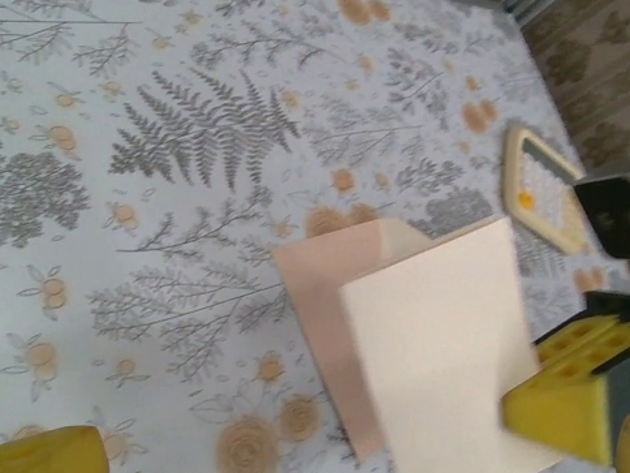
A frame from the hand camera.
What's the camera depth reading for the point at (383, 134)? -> Close to 485 mm.
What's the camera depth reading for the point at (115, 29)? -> Close to 368 mm.
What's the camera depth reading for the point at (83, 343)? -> Close to 281 mm.
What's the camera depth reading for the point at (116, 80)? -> Close to 354 mm.
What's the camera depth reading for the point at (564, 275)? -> Close to 570 mm.
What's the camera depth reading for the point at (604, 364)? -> Close to 179 mm.
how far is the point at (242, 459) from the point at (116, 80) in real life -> Somewhere around 260 mm.
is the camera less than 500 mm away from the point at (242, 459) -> Yes
